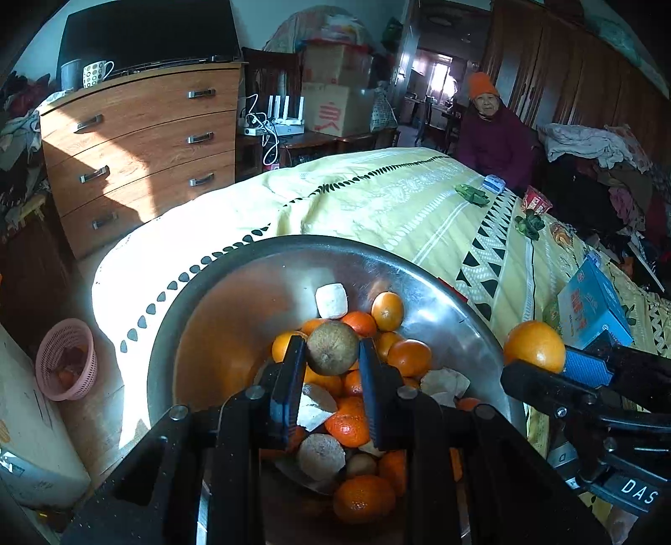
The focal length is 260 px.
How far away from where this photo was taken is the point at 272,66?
1104 mm

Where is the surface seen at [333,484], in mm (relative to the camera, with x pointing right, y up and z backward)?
(-1, -145, -140)

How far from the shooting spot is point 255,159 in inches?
43.35

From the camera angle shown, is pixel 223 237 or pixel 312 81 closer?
pixel 223 237

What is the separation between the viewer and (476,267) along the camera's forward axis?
16.61 inches

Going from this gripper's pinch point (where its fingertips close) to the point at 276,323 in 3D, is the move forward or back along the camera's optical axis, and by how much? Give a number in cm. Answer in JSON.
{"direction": "forward", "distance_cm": 9.1}

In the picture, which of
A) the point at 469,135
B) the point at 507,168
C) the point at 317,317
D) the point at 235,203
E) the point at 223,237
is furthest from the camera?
the point at 469,135

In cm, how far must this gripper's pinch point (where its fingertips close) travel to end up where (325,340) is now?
2.0

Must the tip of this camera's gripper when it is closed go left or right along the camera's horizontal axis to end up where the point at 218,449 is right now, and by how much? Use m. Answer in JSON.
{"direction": "left", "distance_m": 0.029}

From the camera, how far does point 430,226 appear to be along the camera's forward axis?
487mm

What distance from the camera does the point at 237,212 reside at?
382mm

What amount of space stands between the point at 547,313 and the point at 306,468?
483mm

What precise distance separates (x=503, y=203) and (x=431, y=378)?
0.878 meters

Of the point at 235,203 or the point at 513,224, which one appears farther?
the point at 513,224

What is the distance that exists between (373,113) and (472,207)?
1362mm

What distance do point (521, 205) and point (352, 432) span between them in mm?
1089

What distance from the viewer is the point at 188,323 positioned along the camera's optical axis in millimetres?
141

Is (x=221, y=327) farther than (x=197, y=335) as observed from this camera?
Yes

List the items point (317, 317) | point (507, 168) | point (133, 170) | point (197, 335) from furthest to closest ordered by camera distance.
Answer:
point (507, 168)
point (133, 170)
point (317, 317)
point (197, 335)

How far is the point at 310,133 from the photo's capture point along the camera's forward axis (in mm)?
1351

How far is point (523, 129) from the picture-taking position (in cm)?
97.2

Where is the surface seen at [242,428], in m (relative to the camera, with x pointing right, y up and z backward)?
(-0.025, -0.041, -0.059)

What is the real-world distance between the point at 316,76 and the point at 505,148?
46.24 inches

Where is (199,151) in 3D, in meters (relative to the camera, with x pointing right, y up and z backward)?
(-0.528, 0.496, -0.816)

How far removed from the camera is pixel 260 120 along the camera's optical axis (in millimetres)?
1028

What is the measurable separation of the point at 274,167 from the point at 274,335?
3.716 ft

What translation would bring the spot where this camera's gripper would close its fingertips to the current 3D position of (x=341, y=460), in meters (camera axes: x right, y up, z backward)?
(0.004, -0.090, -0.016)
